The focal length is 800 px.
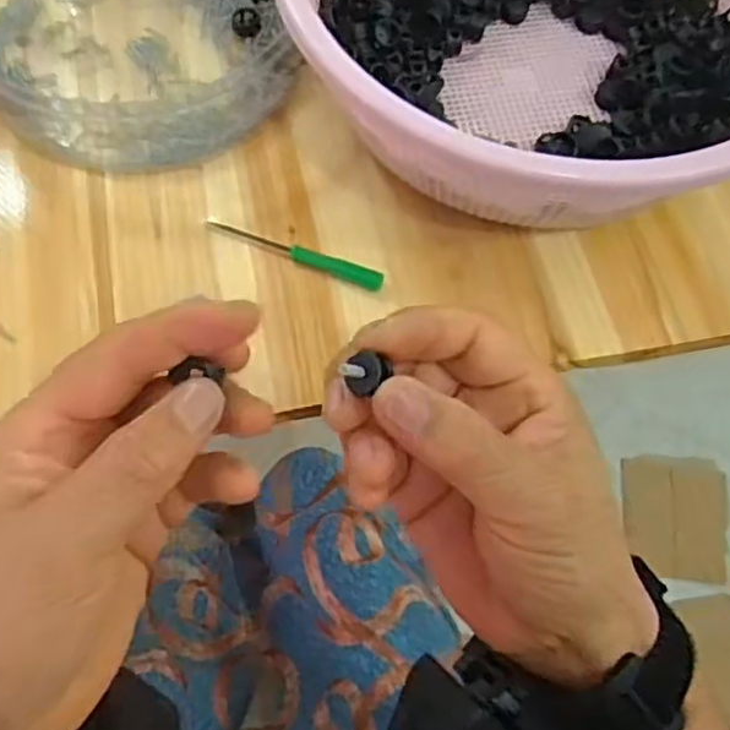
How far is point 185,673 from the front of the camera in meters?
0.582

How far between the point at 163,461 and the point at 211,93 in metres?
0.287

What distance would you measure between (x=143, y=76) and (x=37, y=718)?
350mm

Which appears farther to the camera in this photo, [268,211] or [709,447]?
[709,447]

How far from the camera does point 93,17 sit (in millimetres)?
472

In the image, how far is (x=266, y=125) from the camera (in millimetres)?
446

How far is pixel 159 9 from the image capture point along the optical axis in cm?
47.7

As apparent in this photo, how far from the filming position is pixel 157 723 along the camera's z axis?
28.8 cm

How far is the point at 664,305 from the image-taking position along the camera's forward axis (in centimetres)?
41.6

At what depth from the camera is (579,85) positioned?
468 mm

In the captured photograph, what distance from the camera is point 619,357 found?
1.335 feet

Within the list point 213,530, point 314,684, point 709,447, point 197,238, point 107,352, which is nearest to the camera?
point 107,352

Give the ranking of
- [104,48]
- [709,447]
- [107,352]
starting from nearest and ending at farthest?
[107,352], [104,48], [709,447]

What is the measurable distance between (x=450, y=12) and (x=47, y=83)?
0.795 feet

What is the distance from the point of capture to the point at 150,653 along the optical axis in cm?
57.6

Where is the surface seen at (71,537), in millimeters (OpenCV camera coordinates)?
(-79, 46, 217)

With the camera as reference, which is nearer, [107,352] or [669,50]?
[107,352]

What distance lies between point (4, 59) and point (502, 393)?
37.1 centimetres

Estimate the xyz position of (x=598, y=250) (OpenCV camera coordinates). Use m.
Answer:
(0.125, -0.062, 0.429)

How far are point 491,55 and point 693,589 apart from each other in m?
0.951

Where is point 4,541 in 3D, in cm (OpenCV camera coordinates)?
(-9.7, 4.7, 21.6)

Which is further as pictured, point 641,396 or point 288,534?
point 641,396

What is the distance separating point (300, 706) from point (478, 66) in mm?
447
